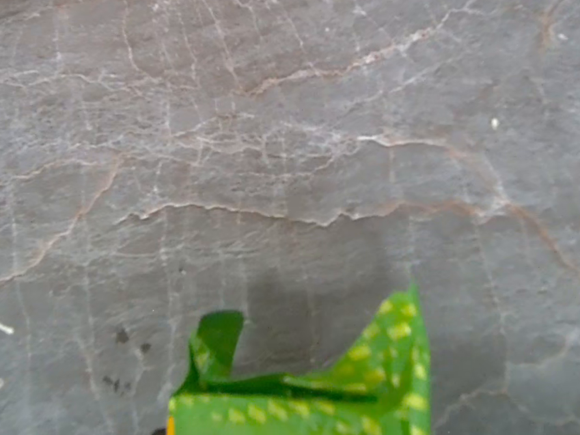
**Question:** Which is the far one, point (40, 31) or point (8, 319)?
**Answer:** point (40, 31)

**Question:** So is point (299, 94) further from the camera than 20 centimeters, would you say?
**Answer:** no

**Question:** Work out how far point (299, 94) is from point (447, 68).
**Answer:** about 4.4 centimeters

